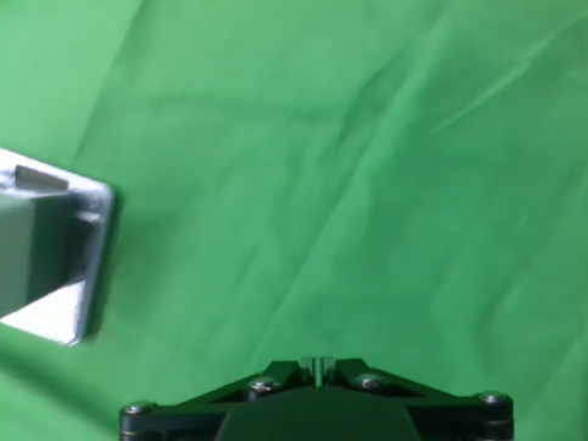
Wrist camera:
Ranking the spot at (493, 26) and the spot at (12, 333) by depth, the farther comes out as the spot at (12, 333).
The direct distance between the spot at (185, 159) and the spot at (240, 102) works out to 5 cm.
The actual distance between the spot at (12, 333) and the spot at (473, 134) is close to 36 cm.
